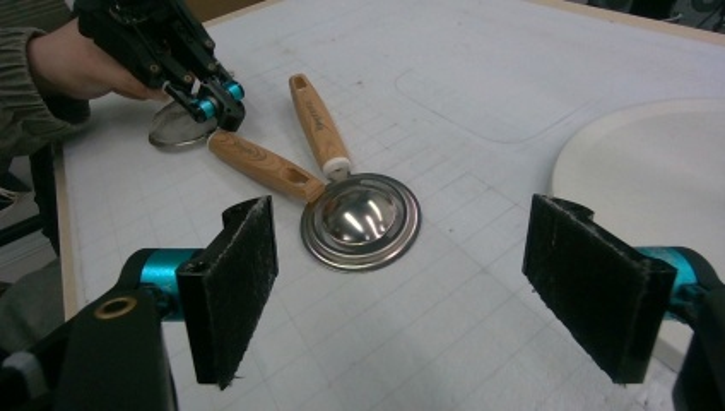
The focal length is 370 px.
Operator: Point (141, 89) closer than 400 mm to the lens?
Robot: yes
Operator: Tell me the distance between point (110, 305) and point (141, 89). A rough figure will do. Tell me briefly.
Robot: Straight line: 279 mm.
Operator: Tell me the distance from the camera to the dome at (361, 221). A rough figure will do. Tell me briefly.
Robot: 221 mm, roughly.
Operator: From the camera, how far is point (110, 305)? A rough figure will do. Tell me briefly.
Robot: About 63 mm.
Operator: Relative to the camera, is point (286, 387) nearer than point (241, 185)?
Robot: yes
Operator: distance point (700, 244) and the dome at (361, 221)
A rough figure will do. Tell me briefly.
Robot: I get 167 mm.
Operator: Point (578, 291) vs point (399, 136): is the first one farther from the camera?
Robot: no
